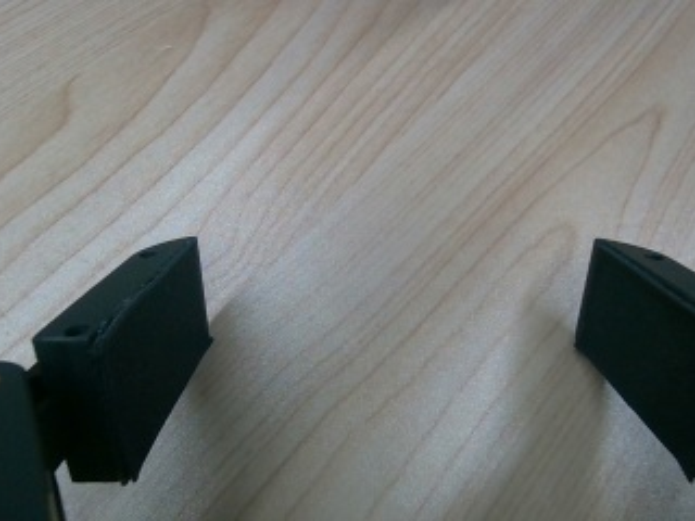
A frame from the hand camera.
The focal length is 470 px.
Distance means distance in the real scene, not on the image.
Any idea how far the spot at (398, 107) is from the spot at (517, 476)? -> It comes to 3.7 in.
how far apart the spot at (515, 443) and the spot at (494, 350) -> Looks like 0.7 in.
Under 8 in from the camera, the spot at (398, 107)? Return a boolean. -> true
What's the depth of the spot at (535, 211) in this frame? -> Around 4.5 in.
